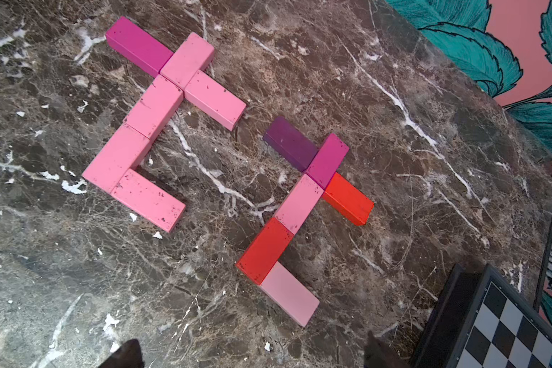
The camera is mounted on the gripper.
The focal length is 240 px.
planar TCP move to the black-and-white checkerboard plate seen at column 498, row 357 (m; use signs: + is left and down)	[-0.27, +0.17]
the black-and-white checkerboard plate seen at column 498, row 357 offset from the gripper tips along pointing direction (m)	0.11
